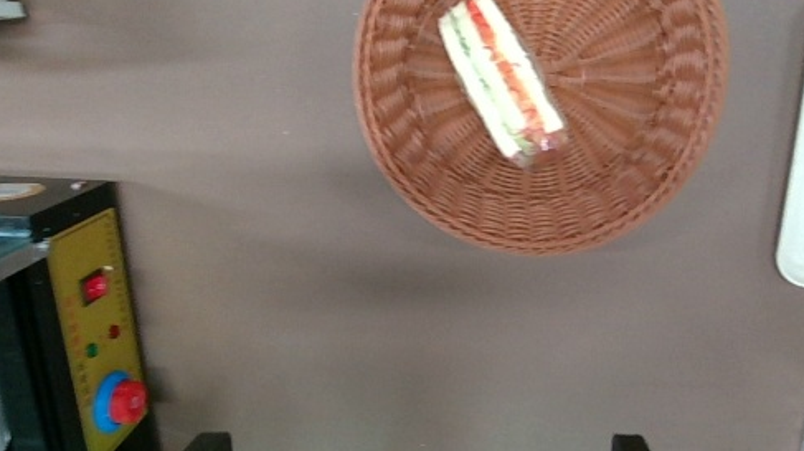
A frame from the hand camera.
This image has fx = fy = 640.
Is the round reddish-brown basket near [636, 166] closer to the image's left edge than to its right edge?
No.

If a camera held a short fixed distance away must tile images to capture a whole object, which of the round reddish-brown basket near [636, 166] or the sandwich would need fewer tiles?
The sandwich.

